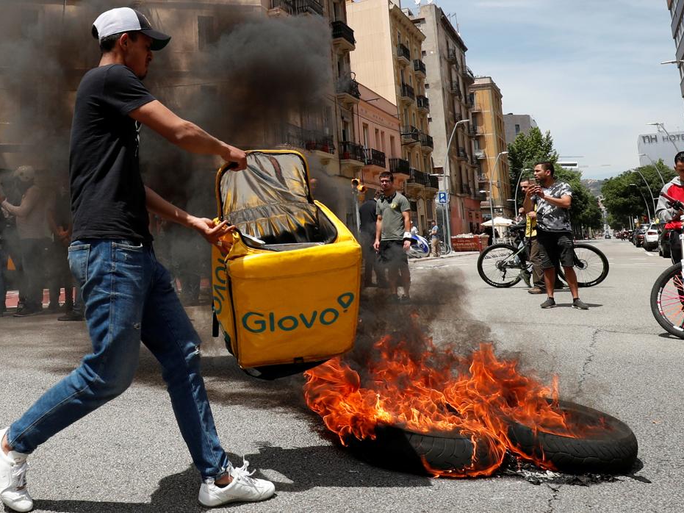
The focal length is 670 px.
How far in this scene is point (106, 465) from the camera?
104 inches

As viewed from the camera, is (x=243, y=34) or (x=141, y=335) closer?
(x=141, y=335)

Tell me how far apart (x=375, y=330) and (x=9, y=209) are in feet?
18.2

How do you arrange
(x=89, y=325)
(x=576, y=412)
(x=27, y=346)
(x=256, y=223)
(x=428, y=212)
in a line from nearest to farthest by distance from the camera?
(x=89, y=325) < (x=576, y=412) < (x=256, y=223) < (x=27, y=346) < (x=428, y=212)

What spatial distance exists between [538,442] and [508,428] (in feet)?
0.37

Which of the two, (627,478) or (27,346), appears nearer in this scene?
(627,478)

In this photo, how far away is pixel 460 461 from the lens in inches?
94.3

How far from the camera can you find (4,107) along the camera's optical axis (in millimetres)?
6129

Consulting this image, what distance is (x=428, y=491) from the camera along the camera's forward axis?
7.57 feet

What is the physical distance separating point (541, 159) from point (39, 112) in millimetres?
71326

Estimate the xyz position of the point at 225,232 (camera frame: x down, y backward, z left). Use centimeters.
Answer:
(-8, -232, 40)

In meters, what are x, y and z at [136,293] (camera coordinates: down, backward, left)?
(0.12, -2.20, 0.67)

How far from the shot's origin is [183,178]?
5435 mm

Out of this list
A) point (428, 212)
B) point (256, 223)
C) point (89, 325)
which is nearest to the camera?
point (89, 325)

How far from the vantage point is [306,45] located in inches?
247

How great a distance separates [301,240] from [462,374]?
942 mm

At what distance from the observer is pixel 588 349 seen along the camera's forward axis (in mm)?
4896

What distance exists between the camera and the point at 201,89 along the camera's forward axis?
5687 mm

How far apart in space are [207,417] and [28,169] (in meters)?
5.16

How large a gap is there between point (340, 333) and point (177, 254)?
3.24 metres

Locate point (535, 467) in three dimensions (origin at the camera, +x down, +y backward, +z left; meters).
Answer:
(0.77, -2.45, -0.71)

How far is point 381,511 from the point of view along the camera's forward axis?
214 centimetres
